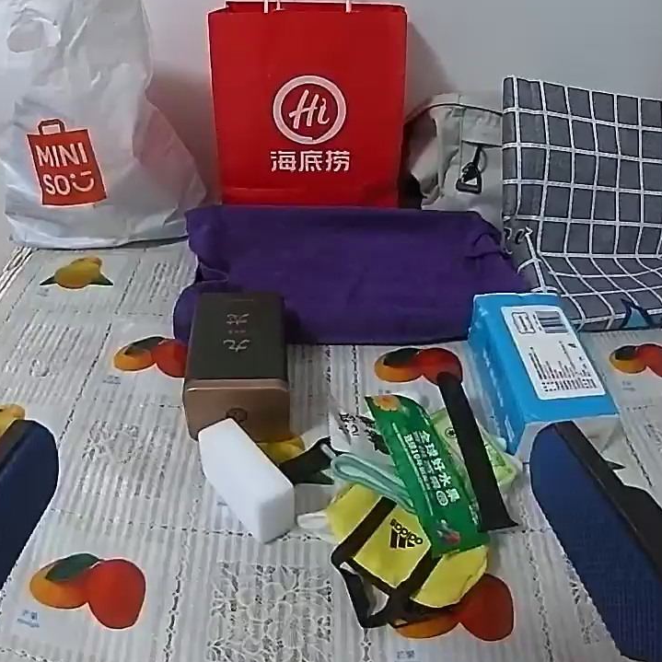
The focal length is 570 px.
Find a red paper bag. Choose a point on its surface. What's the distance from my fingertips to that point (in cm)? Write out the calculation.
Where the fingertips would meet: at (295, 412), depth ≈ 13.1 cm
Red paper bag: at (307, 79), depth ≈ 63.0 cm
Ahead = object depth - fingertip depth = 63.0 - 13.1 = 49.9 cm
Right of the fingertips ≈ 1.3 cm
Down from the fingertips ≈ -24.8 cm
Distance = √(ahead² + right² + down²) = √(49.9² + 1.3² + (-24.8)²) = 55.7 cm
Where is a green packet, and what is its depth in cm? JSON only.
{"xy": [424, 466], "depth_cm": 35.5}
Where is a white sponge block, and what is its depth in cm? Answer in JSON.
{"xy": [246, 478], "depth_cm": 35.3}
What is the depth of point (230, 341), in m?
0.453
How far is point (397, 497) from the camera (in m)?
0.340
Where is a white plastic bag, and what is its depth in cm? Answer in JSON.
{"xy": [98, 170], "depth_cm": 59.4}
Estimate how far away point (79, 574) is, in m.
0.330
